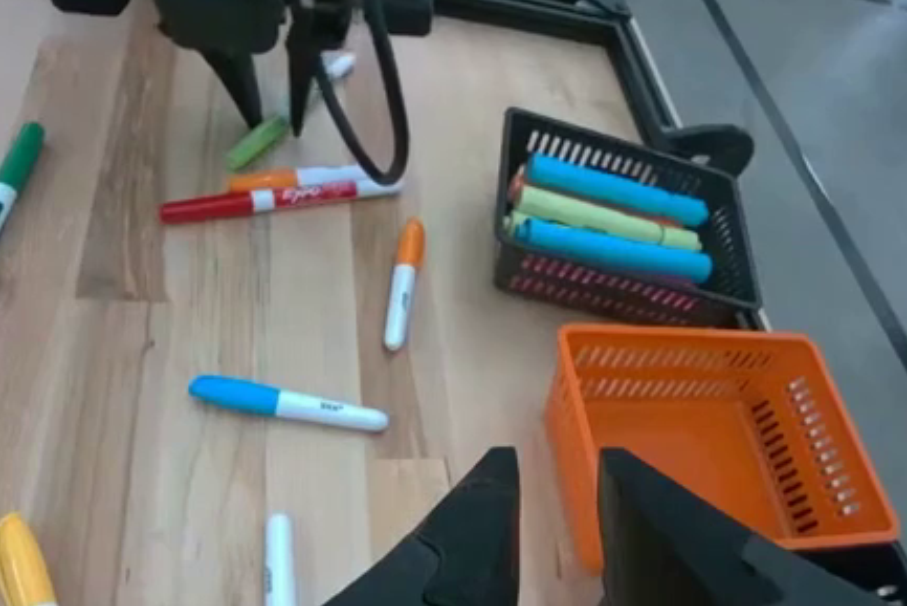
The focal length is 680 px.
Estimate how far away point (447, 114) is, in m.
0.467
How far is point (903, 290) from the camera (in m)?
2.016
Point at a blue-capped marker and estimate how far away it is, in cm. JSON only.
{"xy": [246, 395], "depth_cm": 30.2}
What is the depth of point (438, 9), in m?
0.529
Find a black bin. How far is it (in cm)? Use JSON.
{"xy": [637, 298], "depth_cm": 38.5}
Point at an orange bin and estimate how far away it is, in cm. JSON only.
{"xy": [715, 401], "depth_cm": 38.9}
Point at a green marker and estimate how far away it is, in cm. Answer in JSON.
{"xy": [9, 183], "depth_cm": 32.5}
